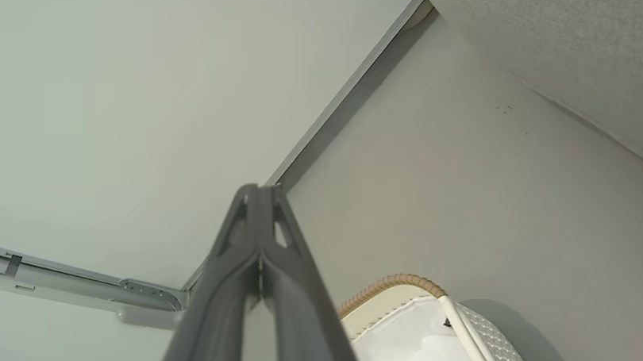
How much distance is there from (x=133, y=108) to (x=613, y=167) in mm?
718

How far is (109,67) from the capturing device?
25.16 inches

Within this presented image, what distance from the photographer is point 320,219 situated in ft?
2.78

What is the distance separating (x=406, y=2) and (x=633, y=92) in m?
0.56

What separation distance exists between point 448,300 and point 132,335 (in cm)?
75.7

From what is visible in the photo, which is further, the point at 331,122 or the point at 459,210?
the point at 331,122

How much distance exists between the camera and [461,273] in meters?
0.57

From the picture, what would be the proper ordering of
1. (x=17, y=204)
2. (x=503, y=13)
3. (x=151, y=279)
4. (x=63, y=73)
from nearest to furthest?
(x=503, y=13)
(x=63, y=73)
(x=17, y=204)
(x=151, y=279)

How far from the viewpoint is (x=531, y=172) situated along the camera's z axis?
1.834ft

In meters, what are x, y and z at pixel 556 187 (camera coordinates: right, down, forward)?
(0.283, 0.009, 0.531)

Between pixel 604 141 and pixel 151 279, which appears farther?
pixel 151 279

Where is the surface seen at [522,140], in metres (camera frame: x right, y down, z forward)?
(0.269, -0.055, 0.586)

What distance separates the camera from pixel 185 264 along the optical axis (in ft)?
3.27

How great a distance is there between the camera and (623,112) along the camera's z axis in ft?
0.94

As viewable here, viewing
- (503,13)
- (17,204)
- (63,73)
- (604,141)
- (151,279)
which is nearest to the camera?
(503,13)

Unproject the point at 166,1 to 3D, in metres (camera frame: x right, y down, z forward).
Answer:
(-0.251, -0.294, 0.610)

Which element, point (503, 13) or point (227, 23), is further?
point (227, 23)

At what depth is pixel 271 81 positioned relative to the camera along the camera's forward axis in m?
0.75

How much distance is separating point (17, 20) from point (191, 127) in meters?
0.34

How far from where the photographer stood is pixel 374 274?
0.68 metres

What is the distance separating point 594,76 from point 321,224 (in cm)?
60.4

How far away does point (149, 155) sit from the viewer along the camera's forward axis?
76.5cm

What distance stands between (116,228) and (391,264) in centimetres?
62.8
